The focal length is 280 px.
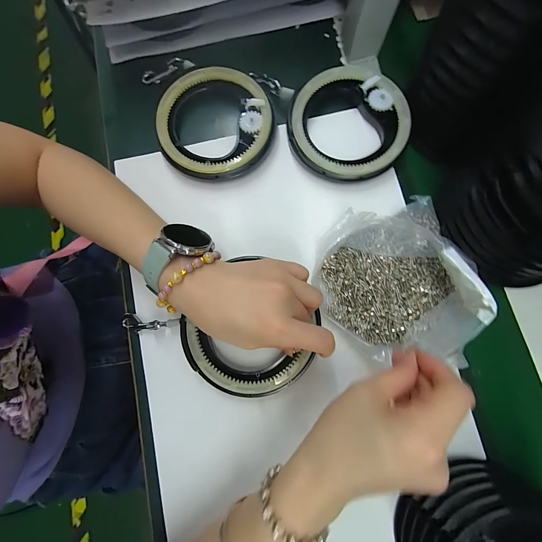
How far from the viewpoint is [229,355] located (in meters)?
0.280

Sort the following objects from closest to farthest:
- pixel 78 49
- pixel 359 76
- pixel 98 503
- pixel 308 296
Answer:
1. pixel 308 296
2. pixel 359 76
3. pixel 98 503
4. pixel 78 49

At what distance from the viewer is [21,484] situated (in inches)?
12.60

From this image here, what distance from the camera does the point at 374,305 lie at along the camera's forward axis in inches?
10.62

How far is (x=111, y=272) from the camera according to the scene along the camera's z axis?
0.405 m

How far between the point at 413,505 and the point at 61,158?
1.414 feet

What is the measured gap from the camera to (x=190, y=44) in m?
0.341

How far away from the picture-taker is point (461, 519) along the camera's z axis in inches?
7.72

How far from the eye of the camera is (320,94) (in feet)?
1.011

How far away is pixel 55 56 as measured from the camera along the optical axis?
138.8 centimetres

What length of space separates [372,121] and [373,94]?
0.026m

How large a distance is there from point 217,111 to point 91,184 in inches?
6.41

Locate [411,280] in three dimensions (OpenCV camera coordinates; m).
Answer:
(0.137, 0.009, 0.268)

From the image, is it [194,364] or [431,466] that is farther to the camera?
[194,364]

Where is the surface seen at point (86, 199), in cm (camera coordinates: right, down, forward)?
(-16.3, -6.3, 24.2)

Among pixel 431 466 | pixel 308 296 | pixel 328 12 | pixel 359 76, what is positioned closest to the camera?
pixel 431 466

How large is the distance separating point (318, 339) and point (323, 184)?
0.182 metres

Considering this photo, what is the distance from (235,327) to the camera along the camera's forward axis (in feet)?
0.649

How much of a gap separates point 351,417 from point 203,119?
1.084ft

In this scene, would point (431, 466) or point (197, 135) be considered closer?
point (431, 466)

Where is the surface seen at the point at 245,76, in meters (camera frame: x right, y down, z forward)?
(-0.028, -0.215, 0.305)

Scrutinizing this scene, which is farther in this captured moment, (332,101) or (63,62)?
(63,62)

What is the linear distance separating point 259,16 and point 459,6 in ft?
0.678
